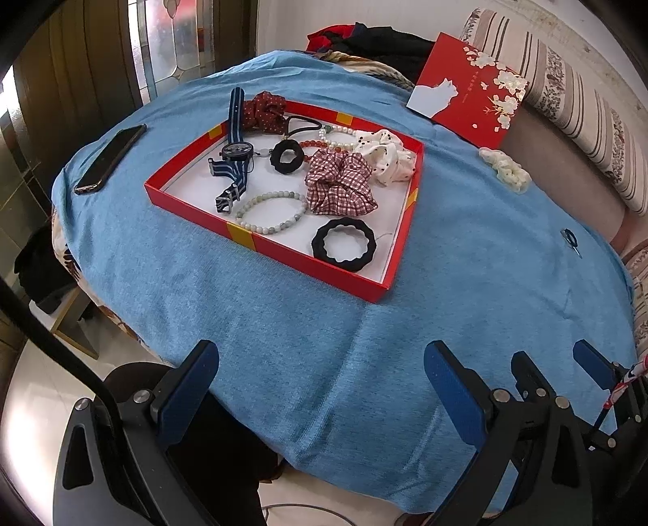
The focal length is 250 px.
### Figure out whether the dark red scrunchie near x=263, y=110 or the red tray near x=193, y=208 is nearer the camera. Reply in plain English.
The red tray is in front.

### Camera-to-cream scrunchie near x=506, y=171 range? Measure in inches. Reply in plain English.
14.1 inches.

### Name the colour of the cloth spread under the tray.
Blue

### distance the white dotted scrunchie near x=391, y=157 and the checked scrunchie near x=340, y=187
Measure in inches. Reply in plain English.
Estimated: 3.1 inches.

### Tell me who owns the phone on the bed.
Can't tell from the photo

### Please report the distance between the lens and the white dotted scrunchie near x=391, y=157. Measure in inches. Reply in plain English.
9.8 inches or so.

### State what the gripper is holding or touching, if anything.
The grippers in view don't appear to be holding anything.

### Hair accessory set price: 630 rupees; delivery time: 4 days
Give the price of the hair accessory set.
630 rupees

